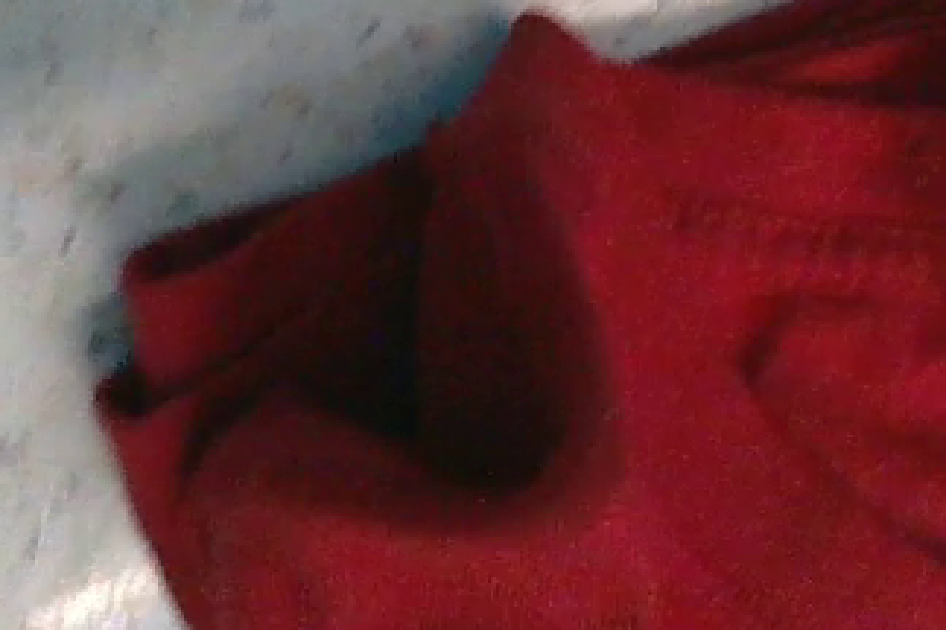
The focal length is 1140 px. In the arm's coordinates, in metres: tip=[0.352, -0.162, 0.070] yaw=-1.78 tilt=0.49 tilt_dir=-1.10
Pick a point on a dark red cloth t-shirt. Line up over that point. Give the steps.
Dark red cloth t-shirt: at (591, 471)
Going straight down, the gripper lands at: (372, 473)
Offset right in the picture ≈ 0.020 m
Offset up in the picture ≈ 0.001 m
Picture right, in the arm's axes = (cos(yaw), sin(yaw)) = (cos(-1.78), sin(-1.78)) = (-0.208, -0.978)
Picture up, in the arm's axes = (-sin(yaw), cos(yaw)) = (0.978, -0.208)
Move = offset right × picture right + offset up × picture up = 0.020 × (-0.208, -0.978) + 0.001 × (0.978, -0.208) = (-0.003, -0.020) m
Target = tip + move = (0.352, -0.162) + (-0.003, -0.020) = (0.349, -0.182) m
Distance to move = √((-0.003)² + (-0.020)²) = 0.02022 m
Lined up before moving (within 0.02 m)? 0.02022 ≥ 0.02, so no
